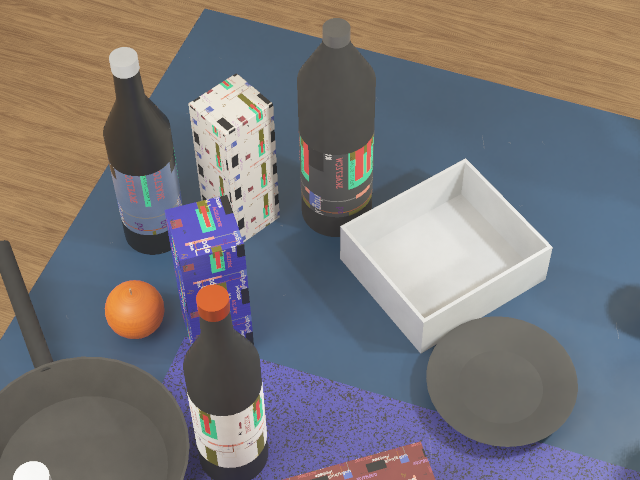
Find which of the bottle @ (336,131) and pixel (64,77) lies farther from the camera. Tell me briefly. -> Pixel (64,77).
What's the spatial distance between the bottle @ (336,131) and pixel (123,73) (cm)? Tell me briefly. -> Around 24 centimetres, point to point.
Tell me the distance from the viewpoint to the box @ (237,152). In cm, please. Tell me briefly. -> Estimated at 147 centimetres.
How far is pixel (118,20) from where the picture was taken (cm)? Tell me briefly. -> Looks like 272 centimetres.
